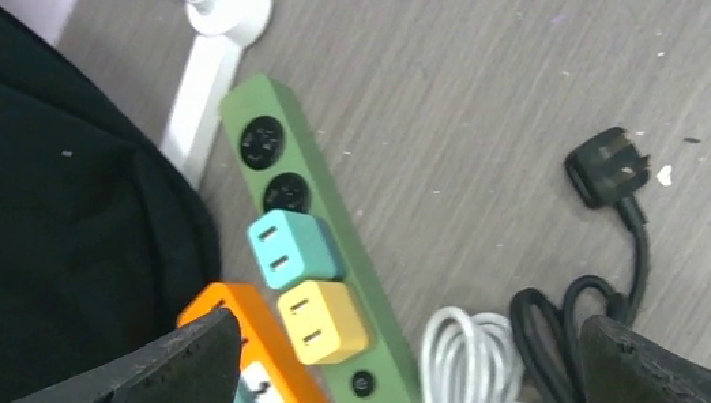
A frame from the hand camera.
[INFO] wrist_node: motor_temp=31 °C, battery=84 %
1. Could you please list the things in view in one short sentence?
There is a green power strip with teal and yellow blocks, an orange slotted item, a coiled white cable, a black plug with its cord, dark fabric, a white bar and dark gripper fingers.
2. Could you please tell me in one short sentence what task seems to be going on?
A gripper seems to be handling or sorting electrical items on a flat surface.
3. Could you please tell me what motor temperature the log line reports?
31 °C
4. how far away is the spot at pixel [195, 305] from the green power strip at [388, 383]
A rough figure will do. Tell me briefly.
Close to 0.15m.
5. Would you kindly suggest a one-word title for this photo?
Electrical
